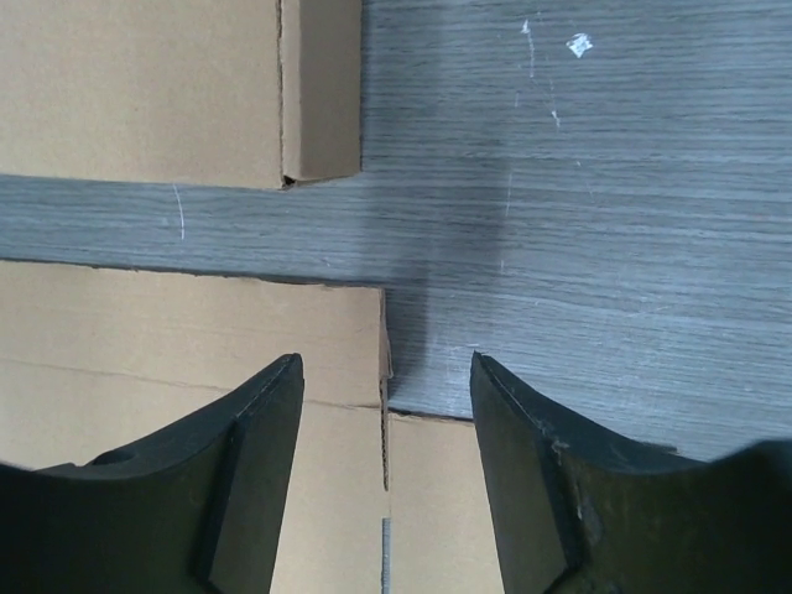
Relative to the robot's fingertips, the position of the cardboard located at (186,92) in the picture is higher.
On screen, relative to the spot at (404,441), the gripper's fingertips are higher.
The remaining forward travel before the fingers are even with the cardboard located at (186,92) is 5.5 centimeters.
